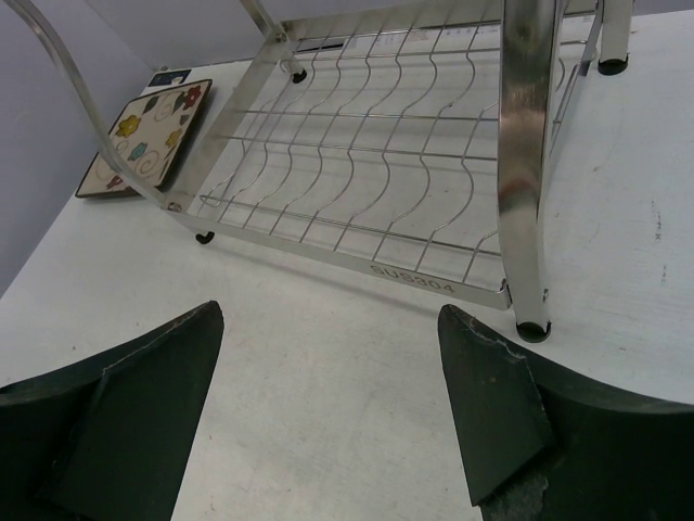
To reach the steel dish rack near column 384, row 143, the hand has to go right.
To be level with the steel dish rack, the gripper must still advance 313 mm.
